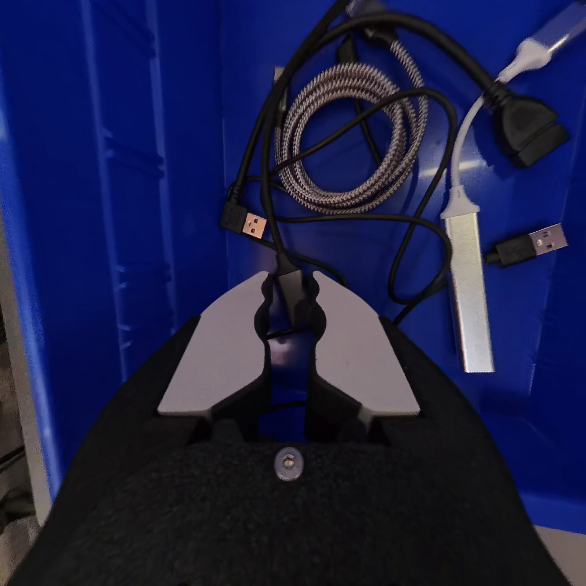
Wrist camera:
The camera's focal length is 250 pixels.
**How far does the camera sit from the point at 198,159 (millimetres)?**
Roughly 131 mm from the viewpoint.

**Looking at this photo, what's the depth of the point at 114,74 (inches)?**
Around 3.4 in.

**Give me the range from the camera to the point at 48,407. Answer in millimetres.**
Estimated at 75 mm.

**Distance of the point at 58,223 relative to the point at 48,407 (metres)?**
Just about 0.056 m.

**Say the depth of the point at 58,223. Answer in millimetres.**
Depth: 75 mm.

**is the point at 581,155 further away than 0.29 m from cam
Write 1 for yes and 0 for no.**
0

